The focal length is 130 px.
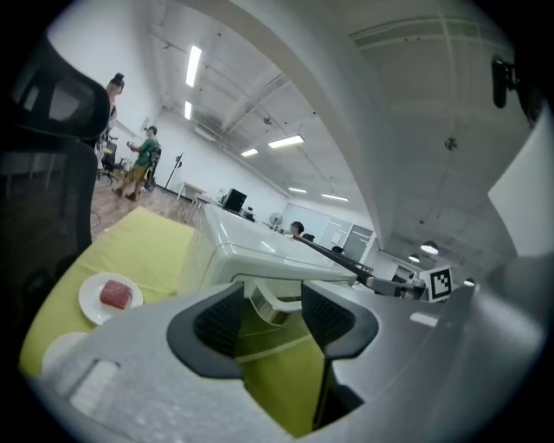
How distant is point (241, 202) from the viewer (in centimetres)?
309.5

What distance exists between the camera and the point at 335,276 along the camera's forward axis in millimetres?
277

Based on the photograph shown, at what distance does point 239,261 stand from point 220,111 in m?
5.017

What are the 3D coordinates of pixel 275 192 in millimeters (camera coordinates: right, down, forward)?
(-69, -1334, 6356)

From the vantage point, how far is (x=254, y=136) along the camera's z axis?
4.227 meters

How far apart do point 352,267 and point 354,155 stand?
4.312 feet

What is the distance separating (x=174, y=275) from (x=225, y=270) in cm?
40.3

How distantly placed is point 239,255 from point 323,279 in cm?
19.7

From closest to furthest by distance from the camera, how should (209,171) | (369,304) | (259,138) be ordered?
(369,304) < (259,138) < (209,171)

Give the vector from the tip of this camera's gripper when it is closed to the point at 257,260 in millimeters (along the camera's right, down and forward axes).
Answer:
(-30, -8, 30)

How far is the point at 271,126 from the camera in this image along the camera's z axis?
11.299 ft

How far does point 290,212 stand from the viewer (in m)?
6.320

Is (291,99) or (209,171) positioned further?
(209,171)

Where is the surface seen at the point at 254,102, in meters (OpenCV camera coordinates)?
(-0.561, -2.972, 2.633)

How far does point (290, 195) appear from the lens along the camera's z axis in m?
6.459

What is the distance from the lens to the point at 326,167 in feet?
13.565

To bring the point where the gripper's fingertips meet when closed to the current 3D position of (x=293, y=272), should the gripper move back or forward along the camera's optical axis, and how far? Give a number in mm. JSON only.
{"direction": "forward", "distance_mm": 70}

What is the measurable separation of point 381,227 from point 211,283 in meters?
4.286

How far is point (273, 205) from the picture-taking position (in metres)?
6.283

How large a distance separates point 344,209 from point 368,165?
429.0 cm

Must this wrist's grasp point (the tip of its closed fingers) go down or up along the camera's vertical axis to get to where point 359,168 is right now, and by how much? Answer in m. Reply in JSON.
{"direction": "up", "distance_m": 0.752}

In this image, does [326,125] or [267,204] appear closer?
[326,125]

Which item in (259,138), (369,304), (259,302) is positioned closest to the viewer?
(369,304)

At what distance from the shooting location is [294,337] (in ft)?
1.006

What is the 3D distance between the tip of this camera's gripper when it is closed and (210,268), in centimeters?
8.7

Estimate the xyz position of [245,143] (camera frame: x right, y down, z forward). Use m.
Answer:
(-1.293, -3.124, 4.822)

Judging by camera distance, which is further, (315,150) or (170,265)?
(315,150)
